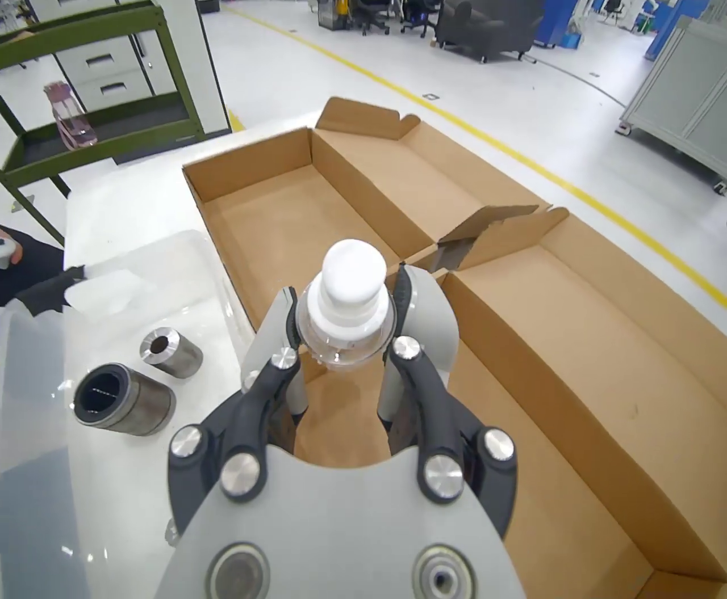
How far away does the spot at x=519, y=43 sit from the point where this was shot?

255.0 cm.

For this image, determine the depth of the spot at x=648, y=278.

30.8 cm.

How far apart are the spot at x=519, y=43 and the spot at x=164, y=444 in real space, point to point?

396.1 cm.

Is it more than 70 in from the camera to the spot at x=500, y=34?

Yes.

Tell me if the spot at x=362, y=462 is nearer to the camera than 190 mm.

No.

